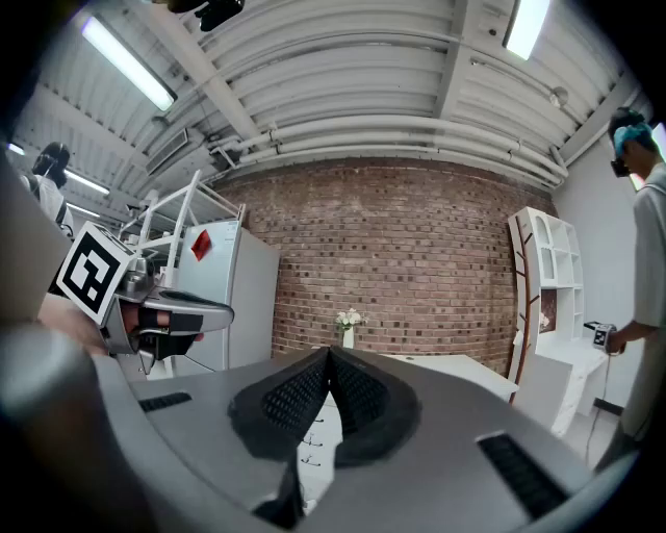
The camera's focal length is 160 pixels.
Is the point at 213,268 nearer to the camera than the point at 417,258, or the other way round?
A: the point at 213,268 B: the point at 417,258
A

Compute the depth of the point at 444,268 in camera coordinates.
A: 1069 millimeters B: 546 millimeters
A

What's the range from the camera to the point at 199,289?
A: 1077 millimeters B: 748 millimeters
B

